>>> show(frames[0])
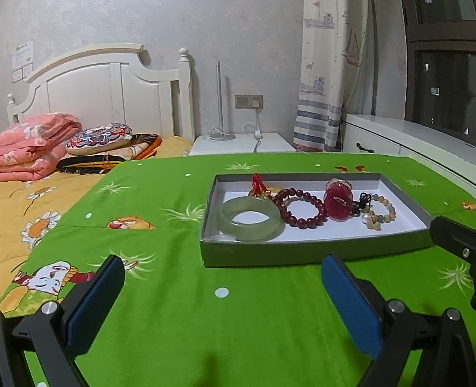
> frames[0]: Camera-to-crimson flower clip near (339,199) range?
29.6 cm
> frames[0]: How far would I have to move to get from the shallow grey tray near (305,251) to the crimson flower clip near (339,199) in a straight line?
11.3 cm
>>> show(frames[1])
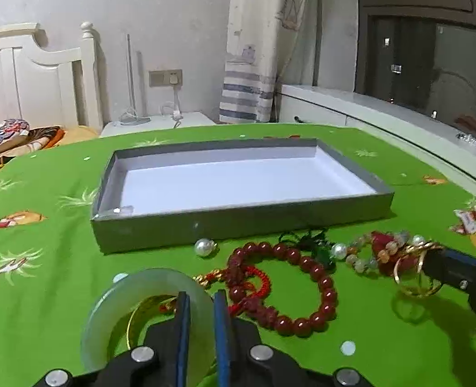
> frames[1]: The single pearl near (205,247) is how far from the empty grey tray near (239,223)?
3.5 cm
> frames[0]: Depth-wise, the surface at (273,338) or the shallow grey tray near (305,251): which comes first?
the surface at (273,338)
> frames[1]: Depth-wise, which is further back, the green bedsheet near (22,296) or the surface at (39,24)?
the surface at (39,24)
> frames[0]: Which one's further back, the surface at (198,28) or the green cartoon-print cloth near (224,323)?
the surface at (198,28)
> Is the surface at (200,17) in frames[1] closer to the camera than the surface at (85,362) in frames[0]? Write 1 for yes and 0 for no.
0
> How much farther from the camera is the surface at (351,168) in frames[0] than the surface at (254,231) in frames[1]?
24.8 cm
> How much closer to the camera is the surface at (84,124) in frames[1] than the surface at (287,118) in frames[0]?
19.2 cm
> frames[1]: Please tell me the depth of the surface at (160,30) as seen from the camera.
122.0 cm
